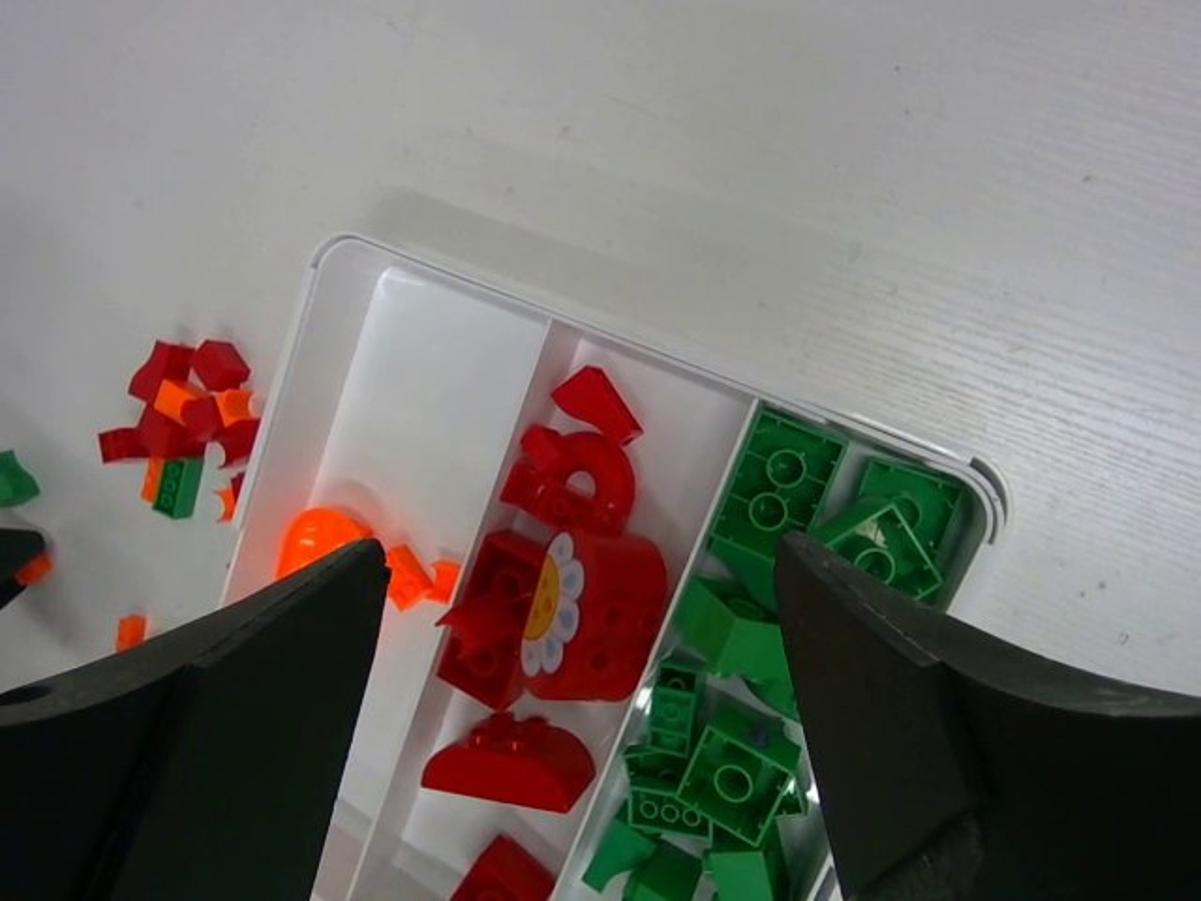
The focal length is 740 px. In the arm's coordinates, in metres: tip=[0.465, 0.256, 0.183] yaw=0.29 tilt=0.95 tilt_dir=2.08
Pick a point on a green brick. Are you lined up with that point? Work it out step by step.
Green brick: at (181, 473)
Spot straight below the gripper: (703, 520)
Offset right in the picture: about -0.259 m
Offset up in the picture: about 0.024 m
Picture right, in the arm's axes = (cos(yaw), sin(yaw)) = (cos(0.29), sin(0.29)) = (0.958, 0.286)
Picture up, in the arm's axes = (-sin(yaw), cos(yaw)) = (-0.286, 0.958)
Move = offset right * picture right + offset up * picture up = -0.259 * (0.958, 0.286) + 0.024 * (-0.286, 0.958) = (-0.255, -0.051) m
New position = tip + move = (0.465, 0.256) + (-0.255, -0.051) = (0.210, 0.205) m
Distance to move = sqrt((-0.255)^2 + (-0.051)^2) = 0.260 m
Lined up (within 0.02 m)? 0.260 >= 0.02, so no
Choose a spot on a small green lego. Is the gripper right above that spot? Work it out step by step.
Small green lego: at (19, 487)
Spot straight below the gripper: (703, 520)
Offset right in the picture: about -0.374 m
Offset up in the picture: about 0.019 m
Picture right, in the arm's axes = (cos(yaw), sin(yaw)) = (cos(0.29), sin(0.29)) = (0.958, 0.286)
Picture up, in the arm's axes = (-sin(yaw), cos(yaw)) = (-0.286, 0.958)
Move = offset right * picture right + offset up * picture up = -0.374 * (0.958, 0.286) + 0.019 * (-0.286, 0.958) = (-0.364, -0.089) m
New position = tip + move = (0.465, 0.256) + (-0.364, -0.089) = (0.101, 0.167) m
Distance to move = sqrt((-0.364)^2 + (-0.089)^2) = 0.375 m
Lined up (within 0.02 m)? 0.375 >= 0.02, so no
